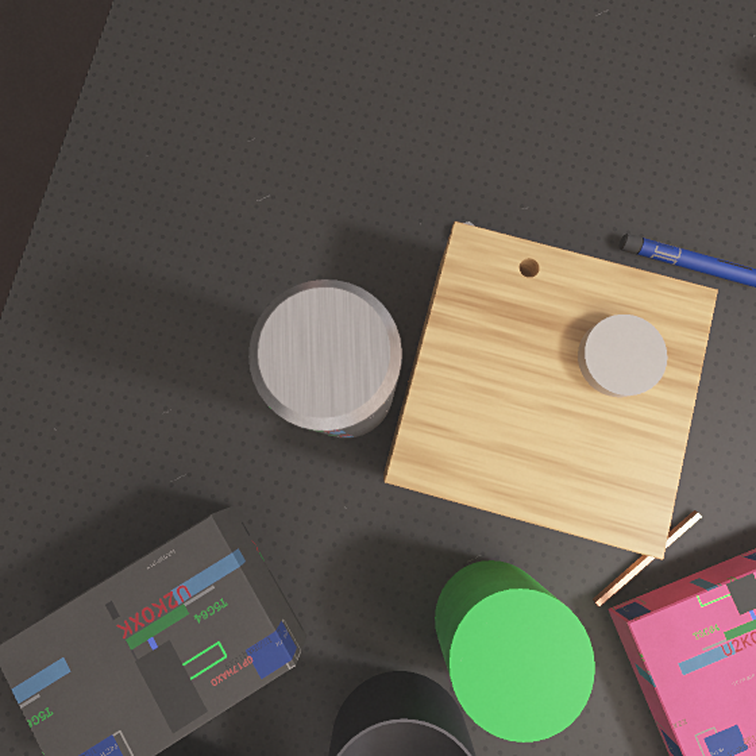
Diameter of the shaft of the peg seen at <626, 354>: 0.037 m
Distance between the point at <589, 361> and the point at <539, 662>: 0.134 m
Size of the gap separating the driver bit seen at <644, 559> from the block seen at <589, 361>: 0.018 m
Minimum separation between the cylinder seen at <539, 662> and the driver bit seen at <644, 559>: 0.024 m
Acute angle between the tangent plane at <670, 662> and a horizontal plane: 0 degrees
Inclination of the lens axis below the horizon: 83 degrees
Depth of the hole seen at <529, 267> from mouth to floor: 0.014 m
